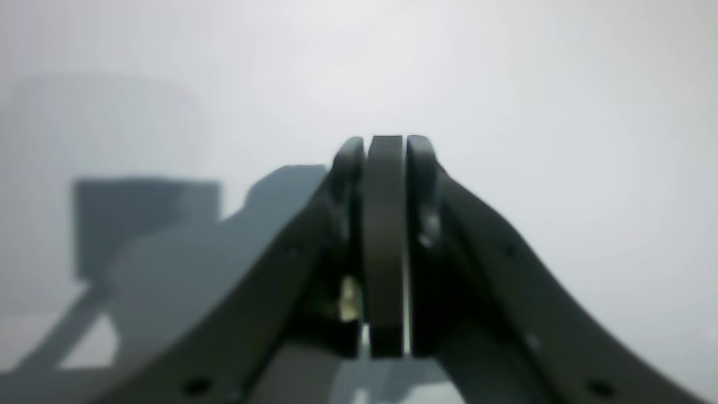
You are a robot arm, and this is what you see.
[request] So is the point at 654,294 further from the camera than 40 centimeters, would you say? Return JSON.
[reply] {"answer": false}
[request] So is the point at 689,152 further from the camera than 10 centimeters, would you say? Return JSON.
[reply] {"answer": true}
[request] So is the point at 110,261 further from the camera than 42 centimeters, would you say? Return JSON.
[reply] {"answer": false}
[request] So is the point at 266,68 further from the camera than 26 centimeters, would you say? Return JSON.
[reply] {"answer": false}
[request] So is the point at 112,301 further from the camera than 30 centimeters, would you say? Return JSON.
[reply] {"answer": false}
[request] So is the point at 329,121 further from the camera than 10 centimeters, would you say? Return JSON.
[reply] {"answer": true}
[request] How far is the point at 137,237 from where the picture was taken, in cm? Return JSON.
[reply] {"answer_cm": 17.0}
